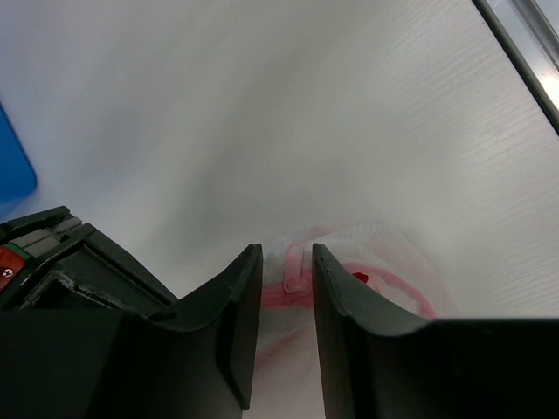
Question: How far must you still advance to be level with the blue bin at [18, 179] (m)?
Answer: 0.205m

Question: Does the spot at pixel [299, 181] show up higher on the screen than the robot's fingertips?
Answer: yes

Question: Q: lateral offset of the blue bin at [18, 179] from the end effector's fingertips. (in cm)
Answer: left 32.2cm

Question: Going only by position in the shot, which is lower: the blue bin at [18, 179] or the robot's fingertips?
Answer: the robot's fingertips

